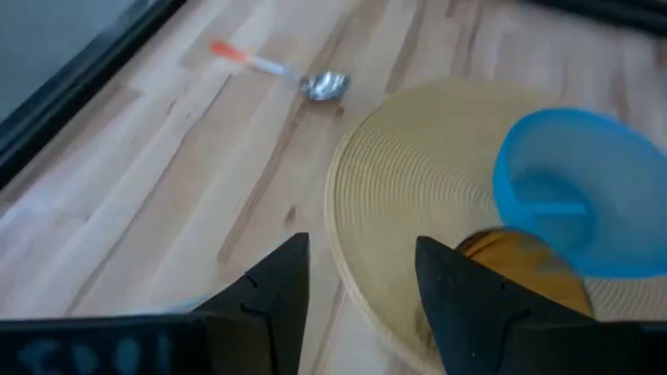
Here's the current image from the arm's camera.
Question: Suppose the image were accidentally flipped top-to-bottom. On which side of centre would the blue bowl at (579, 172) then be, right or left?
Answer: right

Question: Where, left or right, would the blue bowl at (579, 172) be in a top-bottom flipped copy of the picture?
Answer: right

